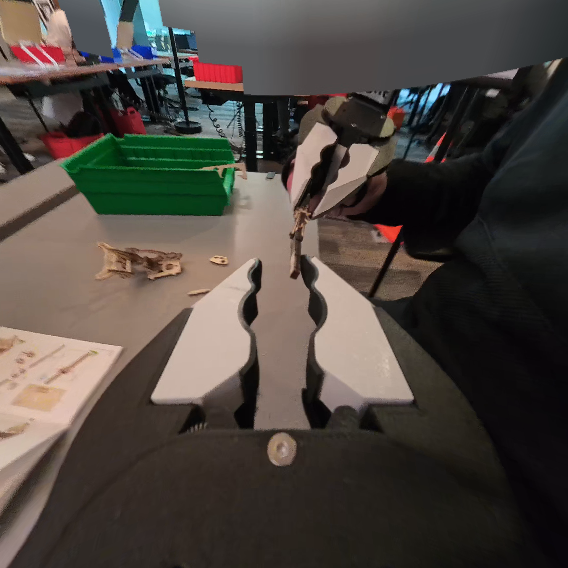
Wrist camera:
**Question:** Depth estimate for the slim wooden strip at pixel [296, 245], please.
A) 15 cm
B) 123 cm
C) 30 cm
D) 61 cm
**Answer:** A) 15 cm

**Question:** Which is farther out, the spot at [277, 144] or the spot at [131, 371]?
A) the spot at [131, 371]
B) the spot at [277, 144]
**Answer:** B) the spot at [277, 144]

**Question:** Find the distance between the spot at [180, 220] and the camera.
A) 51 cm
B) 87 cm
C) 30 cm
**Answer:** A) 51 cm

**Question:** Give me the direct distance from the spot at [180, 220] to the slim wooden strip at pixel [296, 245].
A) 44 cm
B) 22 cm
**Answer:** A) 44 cm

**Question:** Distance, the spot at [359, 242] to the spot at [226, 94]?
A) 85 cm
B) 127 cm
**Answer:** B) 127 cm

**Question:** How far away from the viewer does the spot at [359, 242] sit?
A) 169 cm
B) 102 cm
**Answer:** A) 169 cm

